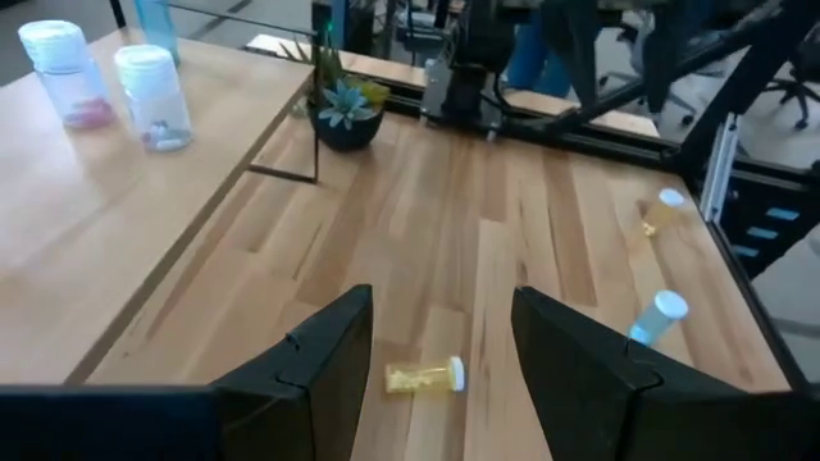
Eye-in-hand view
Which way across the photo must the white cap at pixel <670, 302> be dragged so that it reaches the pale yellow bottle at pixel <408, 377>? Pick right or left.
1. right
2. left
2
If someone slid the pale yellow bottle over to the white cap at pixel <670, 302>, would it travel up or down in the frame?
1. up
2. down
1
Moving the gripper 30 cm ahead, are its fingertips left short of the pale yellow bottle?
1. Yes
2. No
2
